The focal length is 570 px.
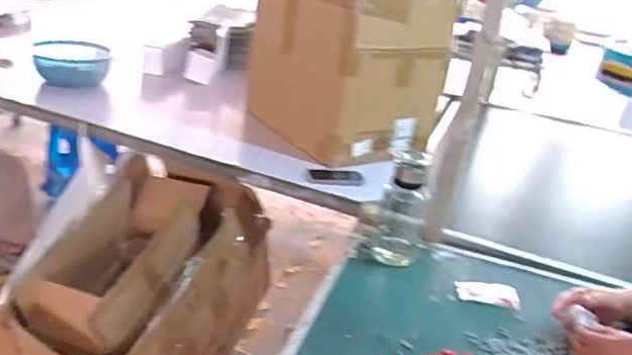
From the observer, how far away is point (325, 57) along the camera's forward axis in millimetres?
1499

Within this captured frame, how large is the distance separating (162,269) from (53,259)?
10.86 inches

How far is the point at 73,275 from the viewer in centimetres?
146.3

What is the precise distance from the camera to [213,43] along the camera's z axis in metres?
2.16

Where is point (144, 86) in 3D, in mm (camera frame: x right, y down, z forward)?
(-693, -368, 2249)

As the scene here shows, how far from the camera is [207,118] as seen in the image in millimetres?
2416

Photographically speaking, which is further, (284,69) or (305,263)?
(305,263)

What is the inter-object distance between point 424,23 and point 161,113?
1.27m

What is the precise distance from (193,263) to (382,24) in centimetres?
75.1

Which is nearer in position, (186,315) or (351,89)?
(186,315)

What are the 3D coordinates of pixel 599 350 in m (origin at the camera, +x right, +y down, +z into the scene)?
(0.443, 0.272, 0.916)

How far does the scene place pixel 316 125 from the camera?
1580 millimetres

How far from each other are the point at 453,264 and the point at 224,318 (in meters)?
0.65

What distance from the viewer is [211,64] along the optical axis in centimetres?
214.4

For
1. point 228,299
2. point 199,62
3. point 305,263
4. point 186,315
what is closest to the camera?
point 186,315

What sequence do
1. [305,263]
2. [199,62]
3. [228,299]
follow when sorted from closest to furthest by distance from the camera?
[228,299] < [199,62] < [305,263]

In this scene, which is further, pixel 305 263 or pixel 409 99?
pixel 305 263

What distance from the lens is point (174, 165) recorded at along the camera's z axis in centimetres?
161.1

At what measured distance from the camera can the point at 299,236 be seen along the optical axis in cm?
268.5

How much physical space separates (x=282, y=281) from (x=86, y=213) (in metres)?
1.06

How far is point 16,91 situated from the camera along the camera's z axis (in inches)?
100.92

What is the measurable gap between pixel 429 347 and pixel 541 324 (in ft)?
0.81

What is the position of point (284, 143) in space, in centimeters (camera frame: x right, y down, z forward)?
(-9.8, -10.3, 169.7)
